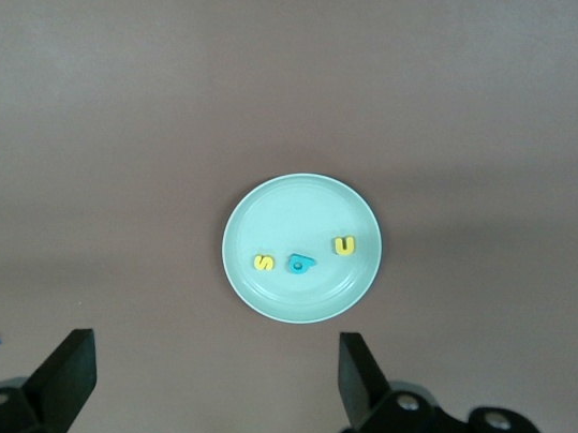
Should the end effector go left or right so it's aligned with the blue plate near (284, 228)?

Right.

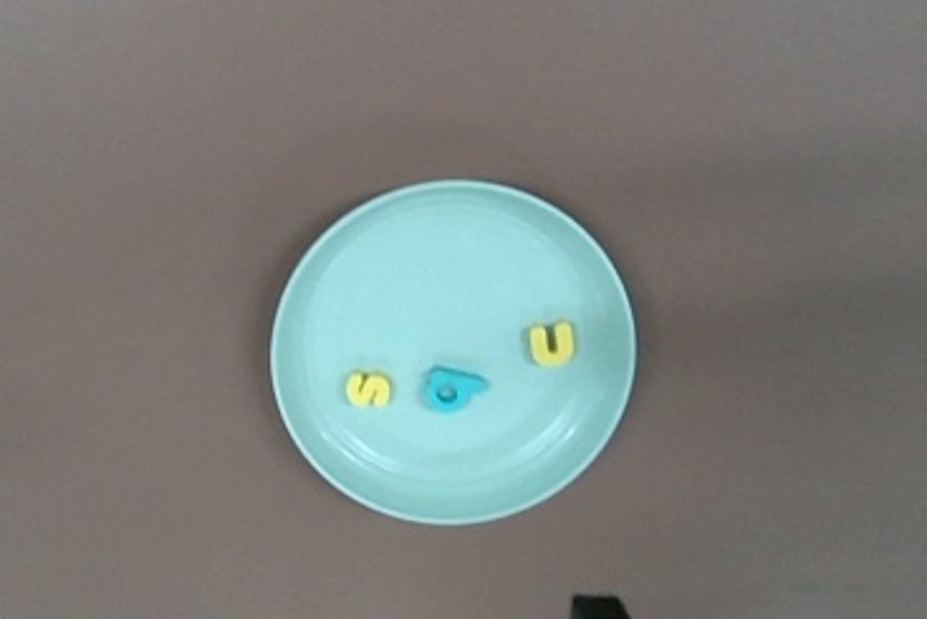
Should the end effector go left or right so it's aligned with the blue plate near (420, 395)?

Right.

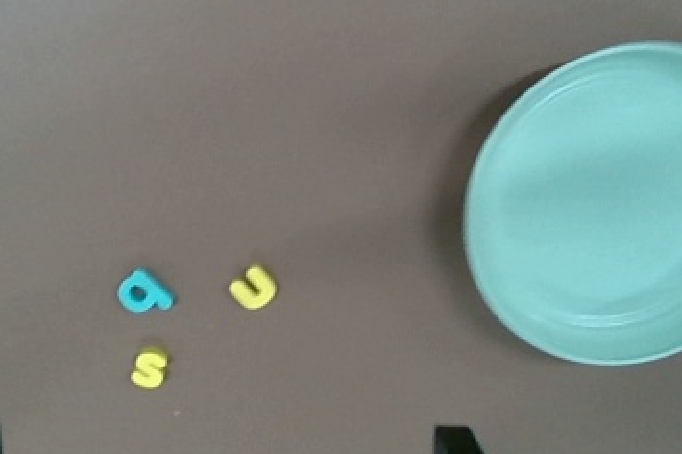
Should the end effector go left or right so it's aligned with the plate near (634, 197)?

Right.

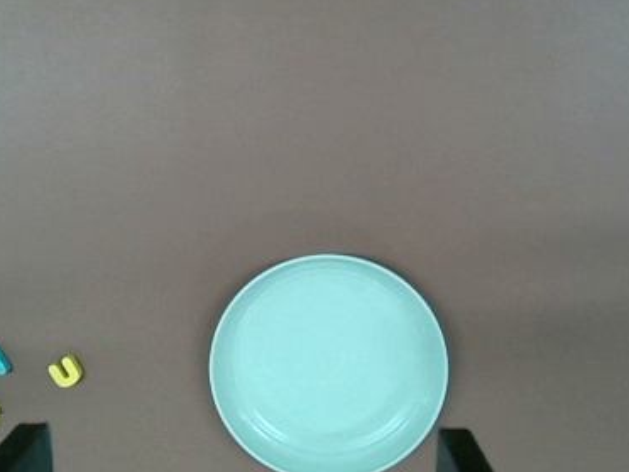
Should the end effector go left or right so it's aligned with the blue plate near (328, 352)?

Right.

